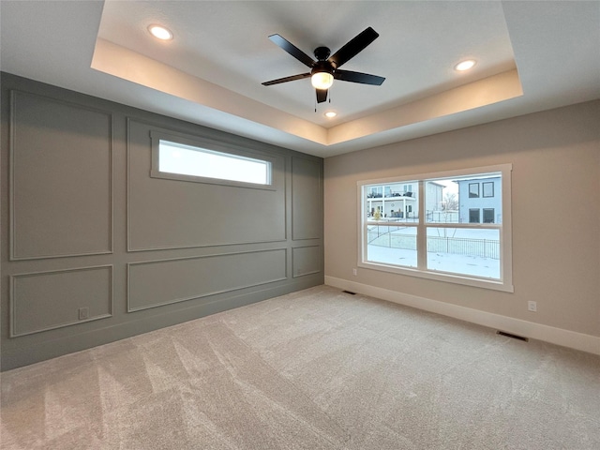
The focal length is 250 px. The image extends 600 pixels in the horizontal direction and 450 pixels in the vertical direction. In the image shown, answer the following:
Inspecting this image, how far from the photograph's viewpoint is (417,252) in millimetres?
3959

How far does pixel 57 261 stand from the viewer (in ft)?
8.00

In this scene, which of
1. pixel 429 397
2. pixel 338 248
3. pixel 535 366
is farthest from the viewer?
pixel 338 248

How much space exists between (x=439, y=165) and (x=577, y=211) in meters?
1.54

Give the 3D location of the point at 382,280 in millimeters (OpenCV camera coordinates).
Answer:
(1426, 959, 4289)

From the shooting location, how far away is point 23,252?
228 cm

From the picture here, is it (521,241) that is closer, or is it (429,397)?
(429,397)

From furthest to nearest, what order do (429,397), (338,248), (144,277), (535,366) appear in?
1. (338,248)
2. (144,277)
3. (535,366)
4. (429,397)

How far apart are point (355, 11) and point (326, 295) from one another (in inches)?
150

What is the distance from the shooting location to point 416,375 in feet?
7.13

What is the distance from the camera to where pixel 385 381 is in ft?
6.86

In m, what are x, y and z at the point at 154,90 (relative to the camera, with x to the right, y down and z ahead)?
(-1.46, -1.35, 2.51)

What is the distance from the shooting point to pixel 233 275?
3799 millimetres

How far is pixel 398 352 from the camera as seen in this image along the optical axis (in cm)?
256

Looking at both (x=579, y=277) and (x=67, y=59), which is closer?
(x=67, y=59)

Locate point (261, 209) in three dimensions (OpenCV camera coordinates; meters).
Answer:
(-0.65, -0.26, 4.15)

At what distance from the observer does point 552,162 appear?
9.15 ft

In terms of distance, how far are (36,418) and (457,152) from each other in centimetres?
493

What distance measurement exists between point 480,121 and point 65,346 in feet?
17.4

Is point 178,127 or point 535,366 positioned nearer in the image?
point 535,366

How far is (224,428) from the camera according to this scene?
5.26 feet

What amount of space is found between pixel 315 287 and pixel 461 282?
2.50 meters

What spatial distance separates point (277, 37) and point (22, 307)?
10.5ft
